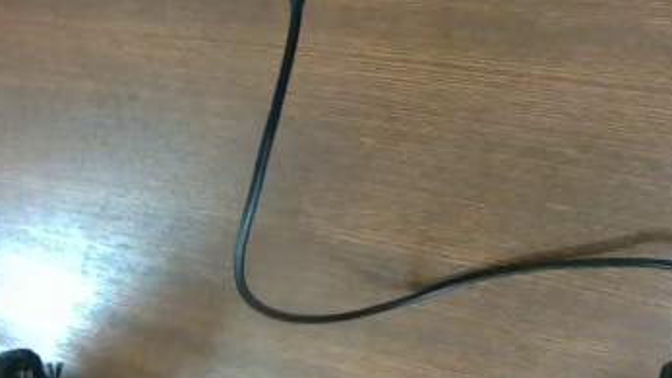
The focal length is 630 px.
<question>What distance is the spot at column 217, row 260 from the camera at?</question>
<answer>39.3 cm</answer>
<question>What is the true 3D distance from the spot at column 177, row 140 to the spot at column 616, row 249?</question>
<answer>26.1 cm</answer>
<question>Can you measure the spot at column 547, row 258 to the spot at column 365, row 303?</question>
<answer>10.4 cm</answer>
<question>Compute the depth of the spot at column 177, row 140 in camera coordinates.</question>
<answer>39.5 cm</answer>
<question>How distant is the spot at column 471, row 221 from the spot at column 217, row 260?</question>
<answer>15.8 cm</answer>
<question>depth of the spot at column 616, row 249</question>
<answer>31.2 cm</answer>
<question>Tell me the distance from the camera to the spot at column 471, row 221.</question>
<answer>33.6 cm</answer>
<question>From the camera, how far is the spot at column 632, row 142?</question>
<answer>30.4 cm</answer>
